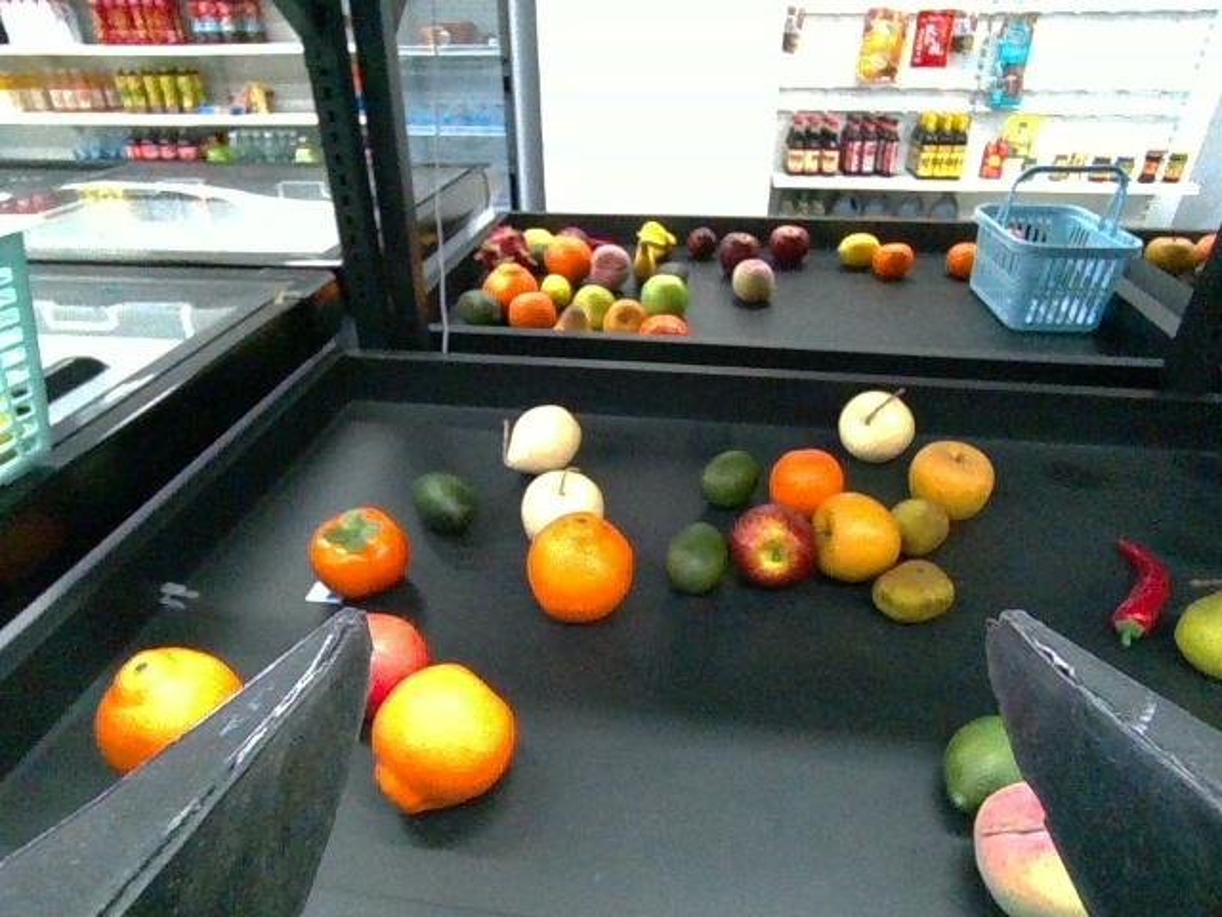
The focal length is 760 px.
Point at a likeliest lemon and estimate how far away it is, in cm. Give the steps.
Pixel: (858, 537)
Opposite edges: (856, 493), (856, 581)
Size in pixels = 581 - 493 = 88 px
True size ~ 8.7 cm
Distance = focal length * true size / size in pixels = 760 * 8.7 / 88 = 75.1 cm
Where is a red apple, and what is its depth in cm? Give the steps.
Pixel: (774, 545)
Opposite edges: (730, 545), (814, 545)
Size in pixels = 814 - 730 = 84 px
True size ~ 8.0 cm
Distance = focal length * true size / size in pixels = 760 * 8.0 / 84 = 72.4 cm
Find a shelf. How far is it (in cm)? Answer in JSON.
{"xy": [764, 767], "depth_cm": 57.7}
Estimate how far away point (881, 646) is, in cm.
68.7
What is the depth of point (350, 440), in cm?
101.6
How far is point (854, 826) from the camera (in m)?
0.535
